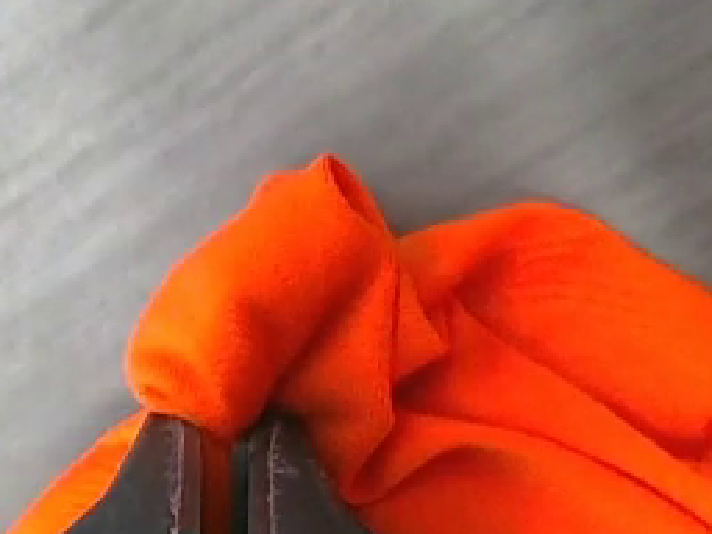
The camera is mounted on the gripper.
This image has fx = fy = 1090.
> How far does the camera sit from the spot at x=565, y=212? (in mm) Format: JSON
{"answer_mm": 146}
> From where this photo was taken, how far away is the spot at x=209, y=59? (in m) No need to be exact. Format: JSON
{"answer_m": 0.16}
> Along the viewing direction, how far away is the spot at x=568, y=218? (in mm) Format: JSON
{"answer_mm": 146}
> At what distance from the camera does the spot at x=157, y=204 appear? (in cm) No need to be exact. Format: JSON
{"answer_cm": 17}
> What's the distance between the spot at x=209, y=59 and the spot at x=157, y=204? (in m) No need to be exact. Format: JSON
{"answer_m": 0.02}
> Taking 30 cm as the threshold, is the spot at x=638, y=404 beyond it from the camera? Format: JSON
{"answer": false}
